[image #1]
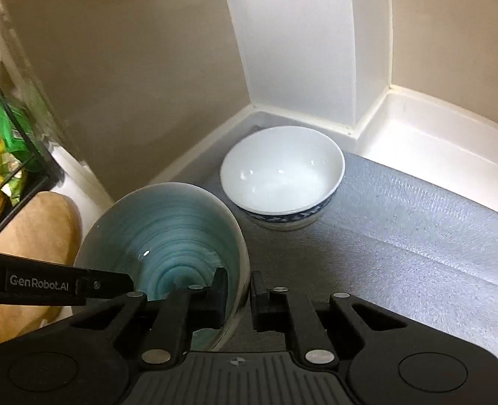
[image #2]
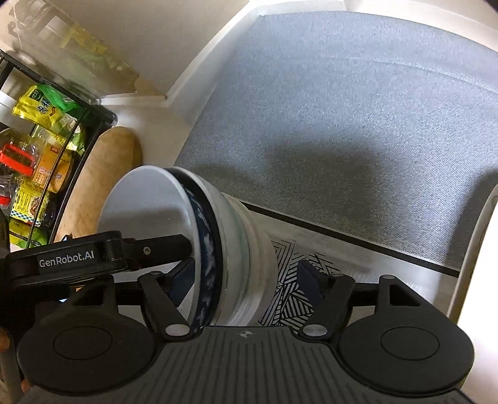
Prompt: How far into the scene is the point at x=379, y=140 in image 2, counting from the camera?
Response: Around 0.172 m.

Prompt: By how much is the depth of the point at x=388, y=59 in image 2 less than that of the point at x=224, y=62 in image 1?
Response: 0.115 m.

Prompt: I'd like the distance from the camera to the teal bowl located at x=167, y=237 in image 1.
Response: Around 0.176 m.

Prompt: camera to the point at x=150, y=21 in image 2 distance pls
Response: Around 0.186 m.

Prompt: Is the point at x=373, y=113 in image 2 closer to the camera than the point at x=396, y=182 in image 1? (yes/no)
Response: Yes.

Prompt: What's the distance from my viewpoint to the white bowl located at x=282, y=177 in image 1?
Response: Around 0.311 m.

